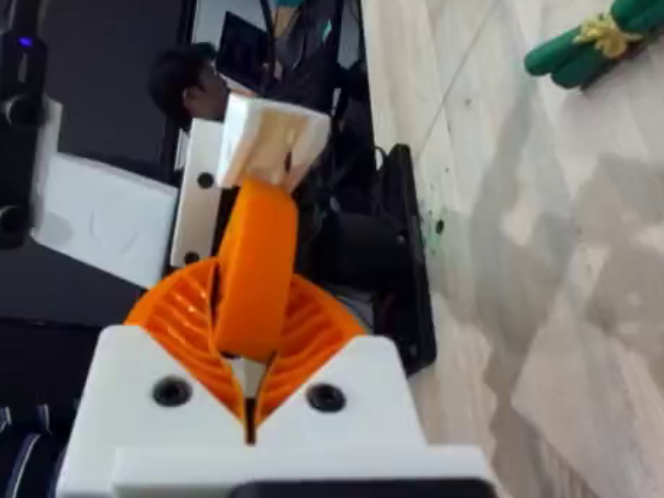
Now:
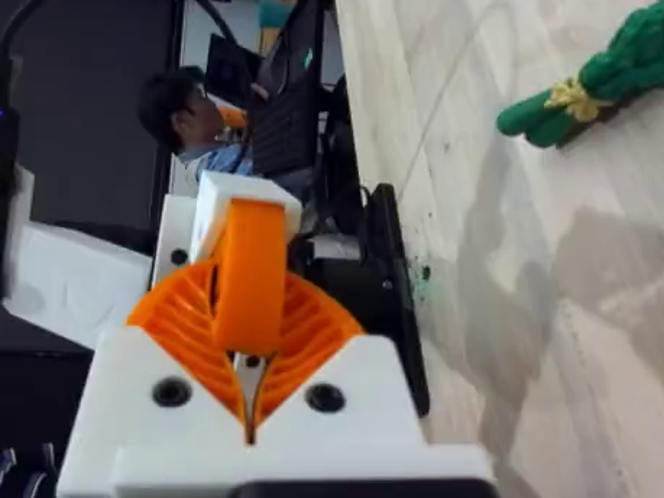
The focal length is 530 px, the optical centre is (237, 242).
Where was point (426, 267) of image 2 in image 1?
[439, 221]
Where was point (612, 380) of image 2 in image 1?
[625, 313]
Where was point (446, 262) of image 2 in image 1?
[460, 216]
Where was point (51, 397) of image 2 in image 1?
[49, 365]
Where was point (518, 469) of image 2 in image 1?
[521, 410]
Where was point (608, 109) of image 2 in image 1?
[636, 44]
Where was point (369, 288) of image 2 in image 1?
[383, 244]
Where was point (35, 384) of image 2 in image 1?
[34, 351]
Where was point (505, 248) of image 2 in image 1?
[523, 196]
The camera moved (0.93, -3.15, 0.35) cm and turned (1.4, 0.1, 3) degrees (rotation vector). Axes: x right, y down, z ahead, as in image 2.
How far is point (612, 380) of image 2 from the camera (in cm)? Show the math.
Same point in image 1: (625, 313)
Lens distortion: small
Corrected for the turn = (625, 313) rotated by (-1.4, -0.1, -3) degrees = (628, 306)
Shift in y = 306 - 380 = -74 px
Pixels from centre = 306 - 242 = 64 px
Depth = (focal length × move down - pixels from centre × move ahead) / shift = (530 × (-3.15) - 64 × 0.35) / (-74) = (-1669.5 - 22.4) / (-74) = -1691.9 / (-74) = 22.9 cm
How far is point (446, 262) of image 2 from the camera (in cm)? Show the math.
Same point in image 1: (460, 216)
Lens distortion: small
Corrected for the turn = (460, 216) rotated by (-1.4, -0.1, -3) degrees = (457, 217)
Shift in y = 217 - 262 = -45 px
Pixels from centre = 217 - 242 = -25 px
Depth = (focal length × move down - pixels from centre × move ahead) / shift = (530 × (-3.15) - (-25) × 0.35) / (-45) = (-1669.5 - (-8.75)) / (-45) = -1660.75 / (-45) = 36.9 cm
